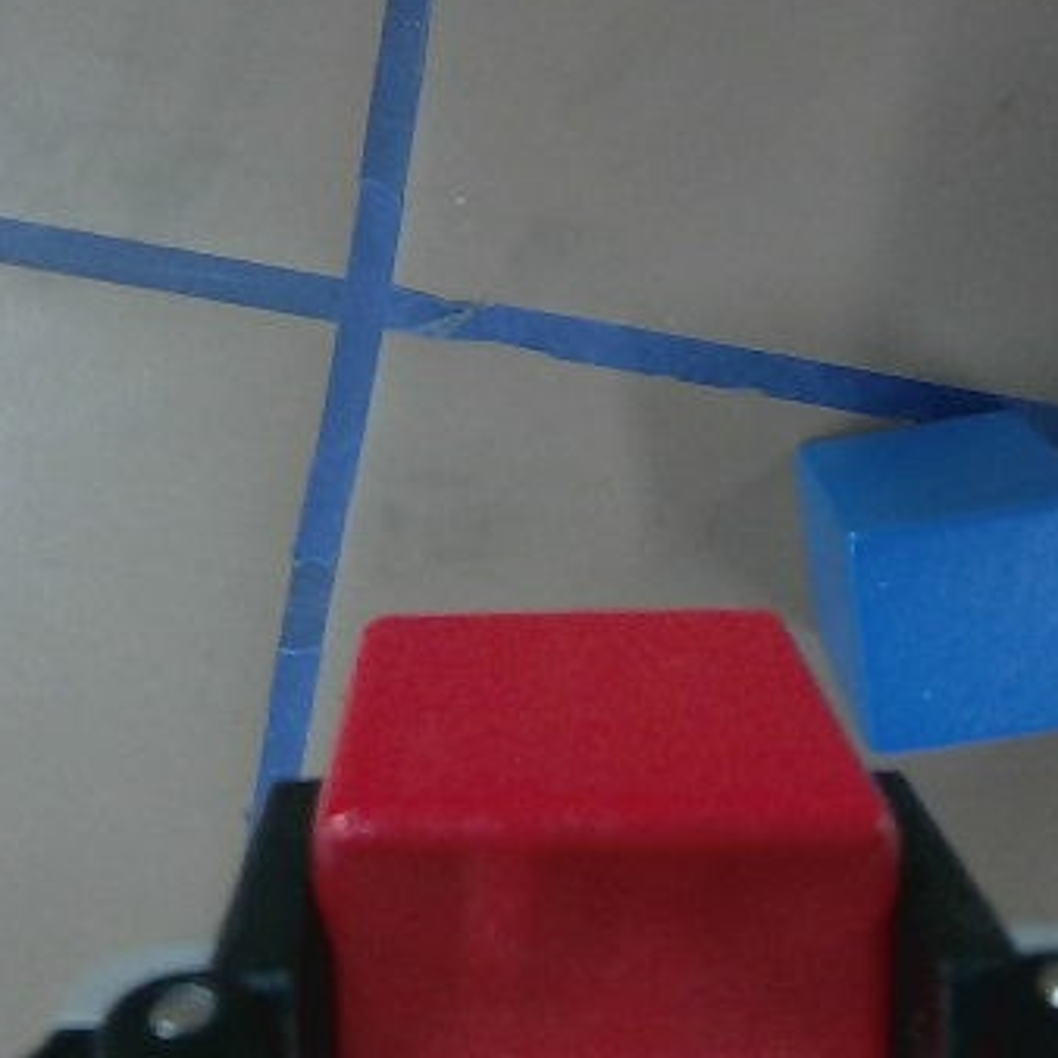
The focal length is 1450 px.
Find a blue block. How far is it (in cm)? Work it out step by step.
Location: (959, 536)
Edge pixels: (941, 425), (989, 741)
Size in the image = sqrt((989 - 941)**2 + (741 - 425)**2) = 320 px
True size ~ 6.6 cm
Depth = focal length * true size / size in the image = 1450 * 6.6 / 320 = 29.9 cm
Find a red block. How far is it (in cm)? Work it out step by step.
Location: (611, 856)
Edge pixels: (314, 846), (896, 846)
Size in the image = 896 - 314 = 582 px
True size ~ 5.0 cm
Depth = focal length * true size / size in the image = 1450 * 5.0 / 582 = 12.5 cm
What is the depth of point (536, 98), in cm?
30.2
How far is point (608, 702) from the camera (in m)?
0.14
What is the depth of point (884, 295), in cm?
31.3
